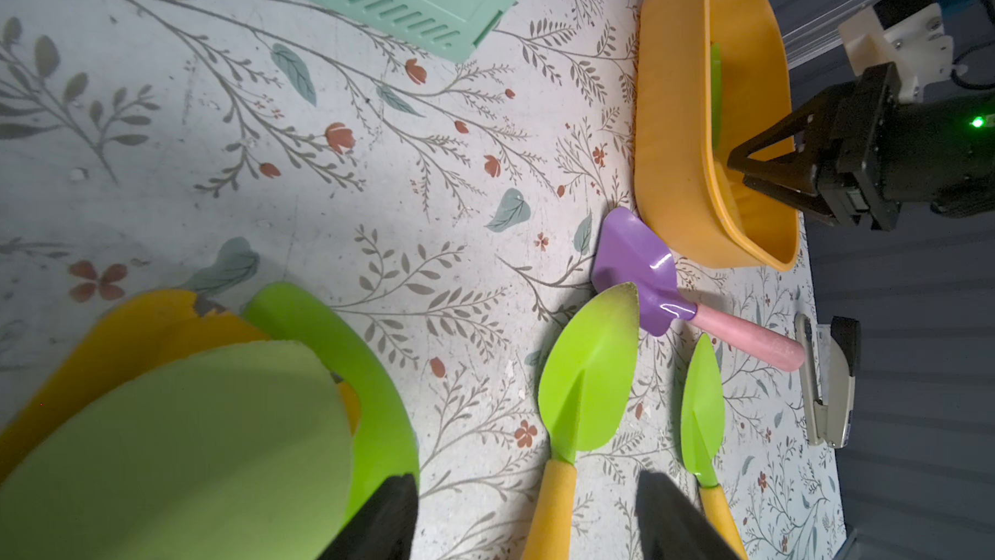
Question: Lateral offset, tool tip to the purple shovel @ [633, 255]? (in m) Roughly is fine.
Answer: right: 0.08 m

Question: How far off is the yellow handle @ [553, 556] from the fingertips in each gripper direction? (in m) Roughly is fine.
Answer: right: 0.01 m / down: 0.09 m / forward: 0.04 m

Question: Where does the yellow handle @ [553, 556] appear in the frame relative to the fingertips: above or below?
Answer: below

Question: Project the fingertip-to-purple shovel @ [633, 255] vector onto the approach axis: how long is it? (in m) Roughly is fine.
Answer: 0.18 m

